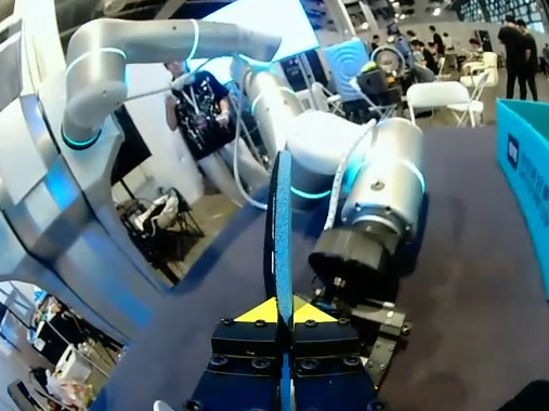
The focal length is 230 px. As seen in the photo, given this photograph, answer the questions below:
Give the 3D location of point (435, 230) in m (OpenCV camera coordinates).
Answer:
(0.245, 0.037, 0.283)

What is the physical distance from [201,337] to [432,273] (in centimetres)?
35.0

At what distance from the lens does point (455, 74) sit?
3106 mm

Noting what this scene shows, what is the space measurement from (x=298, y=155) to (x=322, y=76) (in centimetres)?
452.6

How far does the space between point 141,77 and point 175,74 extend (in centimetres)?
139.1

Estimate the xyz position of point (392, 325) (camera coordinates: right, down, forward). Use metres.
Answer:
(0.103, 0.105, 0.161)

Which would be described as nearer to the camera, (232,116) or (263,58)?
(263,58)

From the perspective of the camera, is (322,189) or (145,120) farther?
(145,120)

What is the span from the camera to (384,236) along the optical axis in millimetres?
210

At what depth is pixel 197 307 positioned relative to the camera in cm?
36.3

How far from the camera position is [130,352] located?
0.313 meters

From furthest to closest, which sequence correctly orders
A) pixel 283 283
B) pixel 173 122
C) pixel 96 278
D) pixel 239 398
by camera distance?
pixel 173 122 > pixel 96 278 > pixel 283 283 > pixel 239 398

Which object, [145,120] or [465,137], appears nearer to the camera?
[465,137]

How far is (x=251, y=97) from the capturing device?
0.458 m

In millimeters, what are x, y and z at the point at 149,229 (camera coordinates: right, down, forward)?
(-1167, 216, 1898)

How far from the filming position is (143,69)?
2.236 meters

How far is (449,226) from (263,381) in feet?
1.149

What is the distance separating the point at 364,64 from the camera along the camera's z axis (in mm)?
2326

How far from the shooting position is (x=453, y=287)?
202 millimetres

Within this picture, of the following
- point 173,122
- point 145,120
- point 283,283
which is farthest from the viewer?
point 145,120

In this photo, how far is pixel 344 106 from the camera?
296.0cm

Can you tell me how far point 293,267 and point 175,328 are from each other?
24.1cm

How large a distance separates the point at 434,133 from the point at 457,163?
0.655 feet
